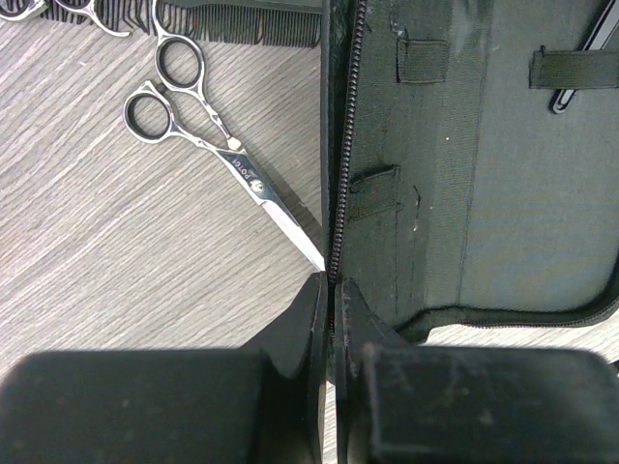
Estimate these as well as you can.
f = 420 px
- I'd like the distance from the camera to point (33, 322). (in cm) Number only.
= 25.5
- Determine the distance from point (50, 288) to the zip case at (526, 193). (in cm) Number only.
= 26.5
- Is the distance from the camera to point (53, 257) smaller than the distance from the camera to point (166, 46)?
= No
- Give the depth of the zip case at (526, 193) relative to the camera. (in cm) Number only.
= 19.9
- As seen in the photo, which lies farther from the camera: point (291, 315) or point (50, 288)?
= point (50, 288)
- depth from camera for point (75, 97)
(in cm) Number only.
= 21.7
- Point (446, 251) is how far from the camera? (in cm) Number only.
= 21.0
